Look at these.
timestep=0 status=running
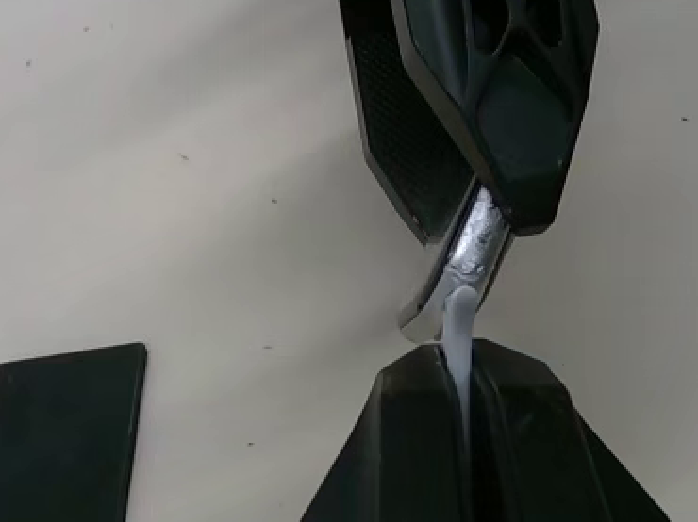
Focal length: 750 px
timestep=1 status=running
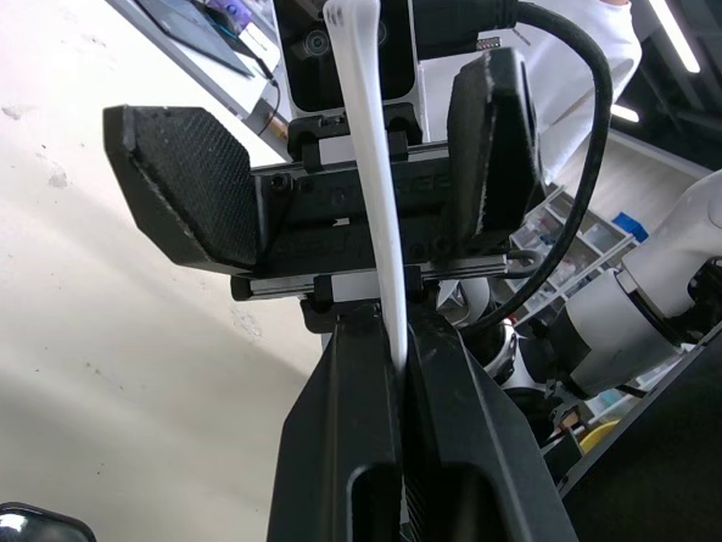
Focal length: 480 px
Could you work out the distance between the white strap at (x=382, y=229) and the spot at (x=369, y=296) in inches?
2.3in
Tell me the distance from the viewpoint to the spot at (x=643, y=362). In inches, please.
11.5in
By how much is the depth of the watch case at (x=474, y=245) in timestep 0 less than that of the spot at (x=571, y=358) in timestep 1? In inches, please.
7.9in
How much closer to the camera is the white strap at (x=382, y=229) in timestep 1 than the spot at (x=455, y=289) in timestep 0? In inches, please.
1.5in
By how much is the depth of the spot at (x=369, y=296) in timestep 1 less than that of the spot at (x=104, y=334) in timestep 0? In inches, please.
4.6in
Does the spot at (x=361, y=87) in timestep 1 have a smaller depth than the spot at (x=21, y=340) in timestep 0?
yes
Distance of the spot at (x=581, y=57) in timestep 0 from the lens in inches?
3.9in
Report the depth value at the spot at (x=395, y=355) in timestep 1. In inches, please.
2.9in
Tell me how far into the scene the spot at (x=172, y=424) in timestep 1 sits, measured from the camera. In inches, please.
8.4in
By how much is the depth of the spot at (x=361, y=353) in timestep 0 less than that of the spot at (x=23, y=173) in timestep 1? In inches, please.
2.0in
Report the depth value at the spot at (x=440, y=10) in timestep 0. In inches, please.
3.9in
